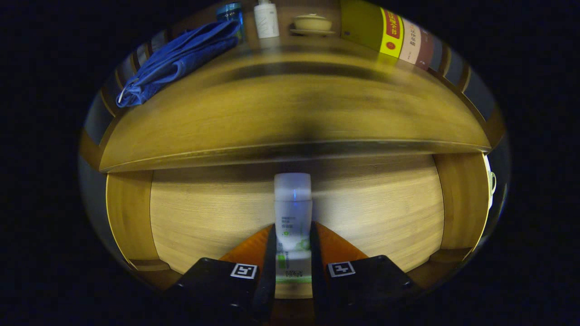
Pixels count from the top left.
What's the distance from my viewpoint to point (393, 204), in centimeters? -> about 13.9cm
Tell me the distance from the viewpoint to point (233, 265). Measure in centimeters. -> about 5.9cm
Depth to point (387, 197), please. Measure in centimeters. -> about 14.0cm
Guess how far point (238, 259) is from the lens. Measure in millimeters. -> about 72mm
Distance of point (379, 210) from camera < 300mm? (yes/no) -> yes
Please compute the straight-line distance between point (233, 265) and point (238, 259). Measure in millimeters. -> about 15mm
